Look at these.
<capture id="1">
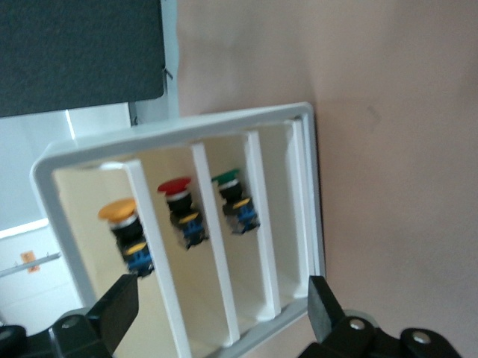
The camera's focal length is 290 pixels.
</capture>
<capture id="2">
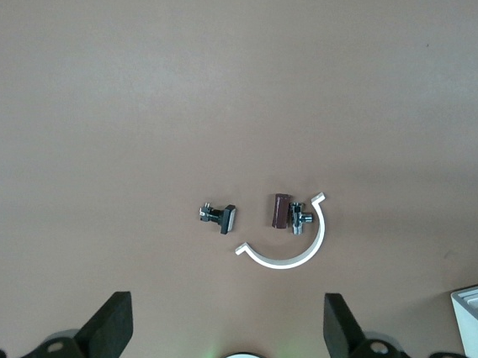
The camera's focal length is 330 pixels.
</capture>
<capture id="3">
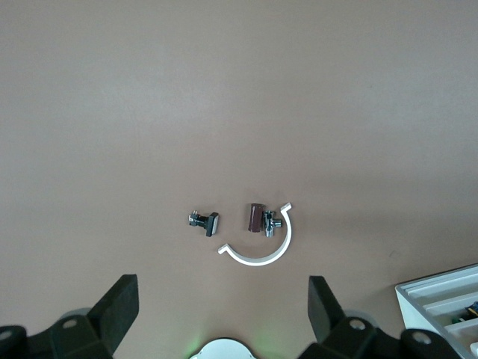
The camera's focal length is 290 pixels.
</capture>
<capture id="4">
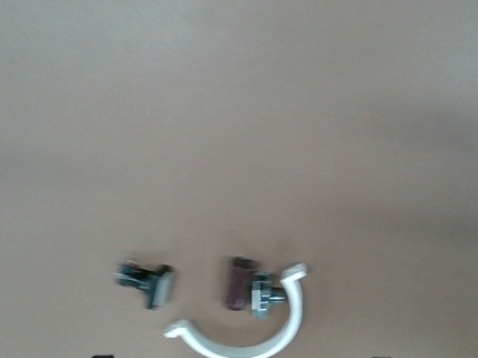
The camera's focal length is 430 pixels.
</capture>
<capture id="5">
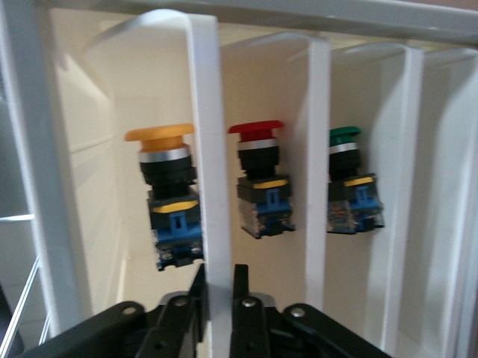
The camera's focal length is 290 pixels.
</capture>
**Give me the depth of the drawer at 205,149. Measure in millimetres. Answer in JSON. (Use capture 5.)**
{"estimate_mm": 121}

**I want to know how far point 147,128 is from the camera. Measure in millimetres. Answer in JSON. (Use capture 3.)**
{"estimate_mm": 648}

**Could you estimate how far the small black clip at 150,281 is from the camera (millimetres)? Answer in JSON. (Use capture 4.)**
{"estimate_mm": 531}

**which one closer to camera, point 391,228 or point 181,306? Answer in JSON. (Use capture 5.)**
{"estimate": "point 181,306"}

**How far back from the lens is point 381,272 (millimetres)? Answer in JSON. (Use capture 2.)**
{"estimate_mm": 621}

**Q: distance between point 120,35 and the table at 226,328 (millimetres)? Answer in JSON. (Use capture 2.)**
{"estimate_mm": 605}

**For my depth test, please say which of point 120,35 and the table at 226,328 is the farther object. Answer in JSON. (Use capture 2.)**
{"estimate": "table at 226,328"}

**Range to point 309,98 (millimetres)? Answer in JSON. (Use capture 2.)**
{"estimate_mm": 575}

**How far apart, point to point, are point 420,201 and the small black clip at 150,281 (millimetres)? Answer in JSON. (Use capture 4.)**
{"estimate_mm": 337}

